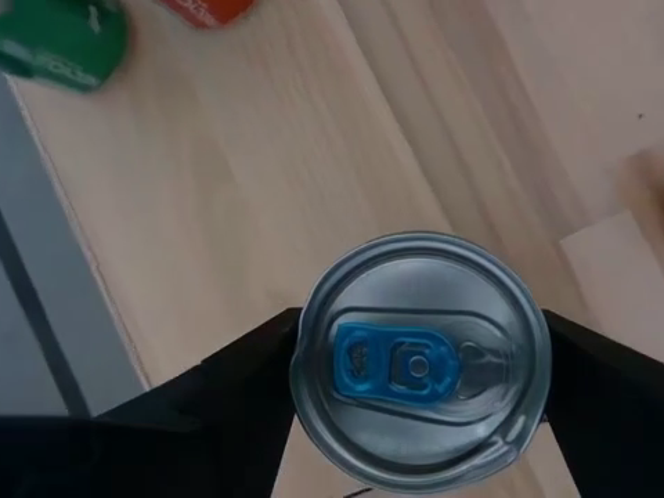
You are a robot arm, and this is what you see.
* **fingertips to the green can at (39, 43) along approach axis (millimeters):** 127
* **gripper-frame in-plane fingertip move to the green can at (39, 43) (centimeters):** 16.7 left / 7.7 up
